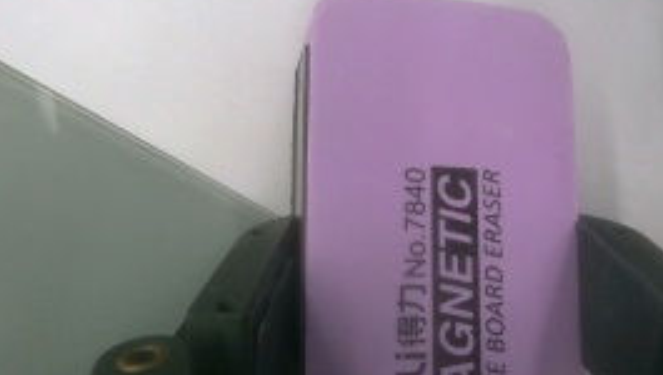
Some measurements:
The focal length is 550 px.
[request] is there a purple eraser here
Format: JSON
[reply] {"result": true}
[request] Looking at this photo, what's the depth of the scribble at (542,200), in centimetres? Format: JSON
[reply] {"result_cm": null}
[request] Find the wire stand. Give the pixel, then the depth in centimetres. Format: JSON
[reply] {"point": null, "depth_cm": null}
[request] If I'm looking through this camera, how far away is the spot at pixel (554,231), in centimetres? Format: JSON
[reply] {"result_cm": 8.4}
